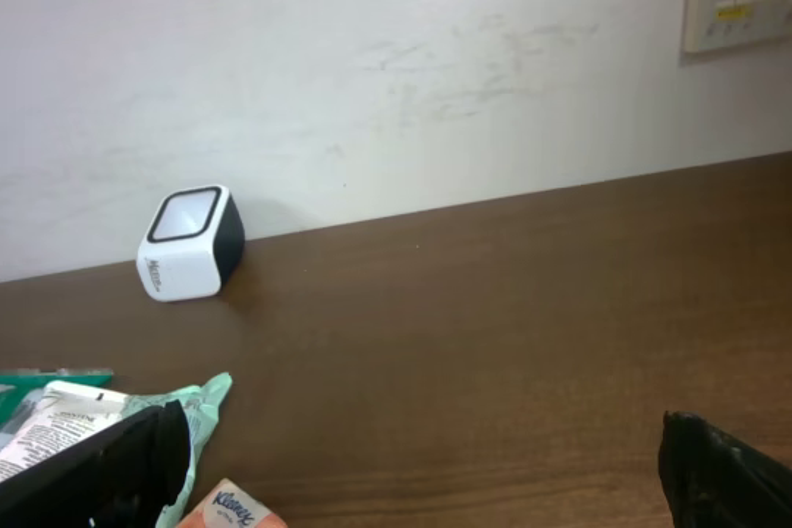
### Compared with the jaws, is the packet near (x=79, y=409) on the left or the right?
Left

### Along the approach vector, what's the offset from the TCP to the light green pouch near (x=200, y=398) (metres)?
0.214 metres

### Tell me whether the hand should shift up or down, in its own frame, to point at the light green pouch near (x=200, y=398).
Down

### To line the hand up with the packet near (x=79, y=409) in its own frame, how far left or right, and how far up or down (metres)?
0.238 metres to the left and 0.164 metres down

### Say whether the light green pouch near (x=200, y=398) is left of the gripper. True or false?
True

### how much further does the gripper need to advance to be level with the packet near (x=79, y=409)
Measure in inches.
7.4 inches

